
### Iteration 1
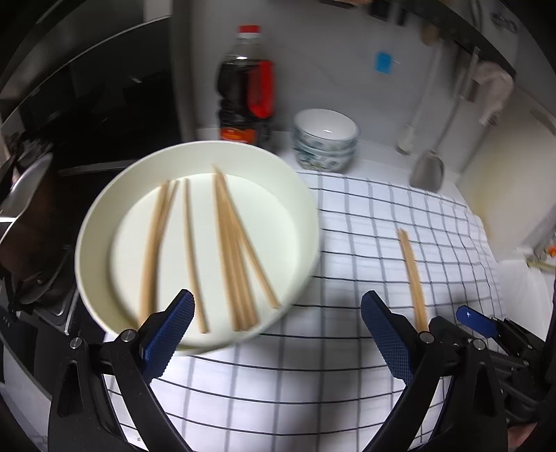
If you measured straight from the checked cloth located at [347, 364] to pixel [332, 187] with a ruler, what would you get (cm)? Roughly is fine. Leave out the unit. 28

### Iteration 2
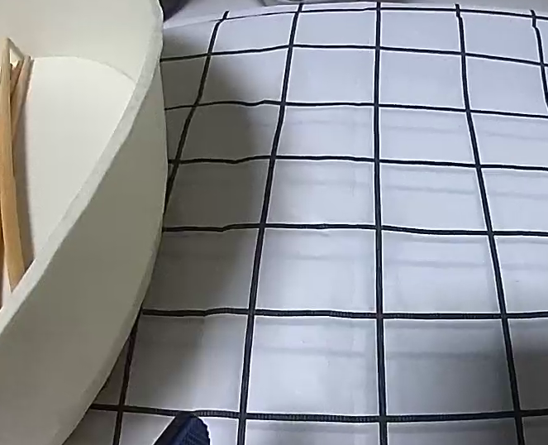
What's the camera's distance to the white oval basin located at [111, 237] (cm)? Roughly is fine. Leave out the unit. 14
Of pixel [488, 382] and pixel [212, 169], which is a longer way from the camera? pixel [212, 169]
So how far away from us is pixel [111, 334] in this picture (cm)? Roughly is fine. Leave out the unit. 16
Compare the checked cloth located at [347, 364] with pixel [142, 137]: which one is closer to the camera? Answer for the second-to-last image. checked cloth located at [347, 364]
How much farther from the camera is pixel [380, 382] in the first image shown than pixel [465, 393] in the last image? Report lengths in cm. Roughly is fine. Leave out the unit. 3

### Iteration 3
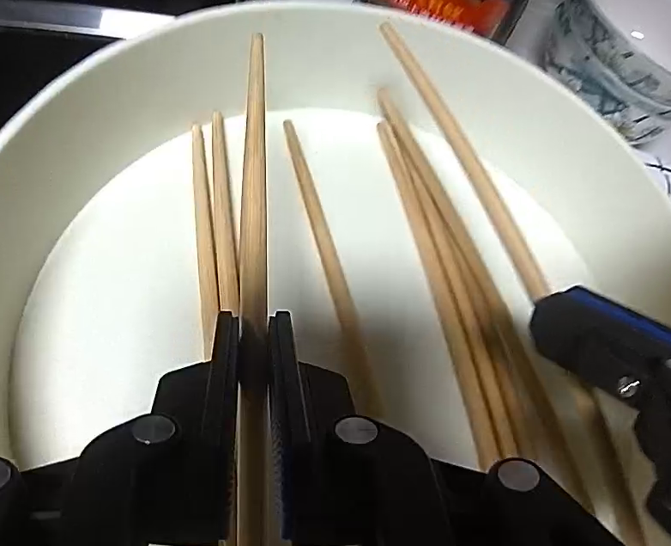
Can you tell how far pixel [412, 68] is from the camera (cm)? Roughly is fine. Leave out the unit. 23
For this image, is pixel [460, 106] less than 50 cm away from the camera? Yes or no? yes
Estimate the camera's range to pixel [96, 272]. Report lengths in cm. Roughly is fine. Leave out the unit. 19
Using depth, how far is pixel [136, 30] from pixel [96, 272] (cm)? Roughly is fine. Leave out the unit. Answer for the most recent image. 18

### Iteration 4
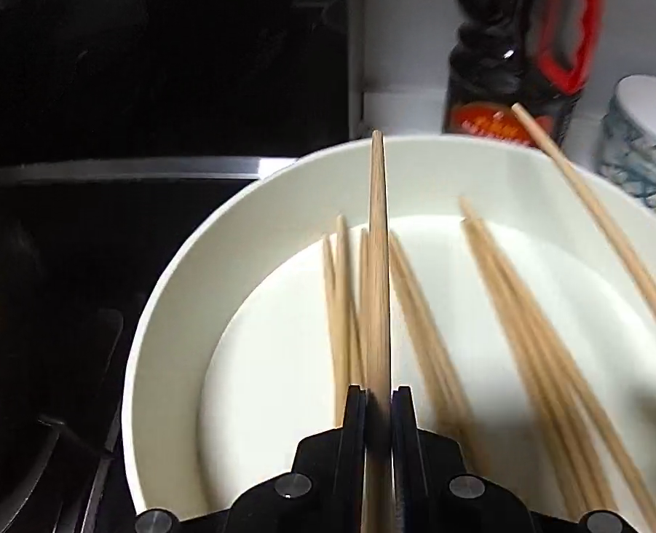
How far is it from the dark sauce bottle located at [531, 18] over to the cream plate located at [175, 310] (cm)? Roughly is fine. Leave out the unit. 27
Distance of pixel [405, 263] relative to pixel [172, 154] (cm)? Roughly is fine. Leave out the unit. 24
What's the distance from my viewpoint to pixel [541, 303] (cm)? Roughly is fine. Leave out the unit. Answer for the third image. 15
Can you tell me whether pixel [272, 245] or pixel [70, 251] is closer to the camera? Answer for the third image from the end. pixel [70, 251]
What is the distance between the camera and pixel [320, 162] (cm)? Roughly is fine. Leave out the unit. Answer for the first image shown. 35
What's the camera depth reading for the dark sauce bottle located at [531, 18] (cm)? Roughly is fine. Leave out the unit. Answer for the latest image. 23
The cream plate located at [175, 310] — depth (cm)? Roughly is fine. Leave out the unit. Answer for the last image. 20
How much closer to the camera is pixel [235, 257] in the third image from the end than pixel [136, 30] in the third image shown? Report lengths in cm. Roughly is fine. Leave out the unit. 8
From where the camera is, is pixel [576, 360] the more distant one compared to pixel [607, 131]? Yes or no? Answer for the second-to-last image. no
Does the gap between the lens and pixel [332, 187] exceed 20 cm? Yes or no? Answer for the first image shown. yes
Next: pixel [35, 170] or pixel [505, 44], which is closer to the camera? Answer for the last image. pixel [505, 44]
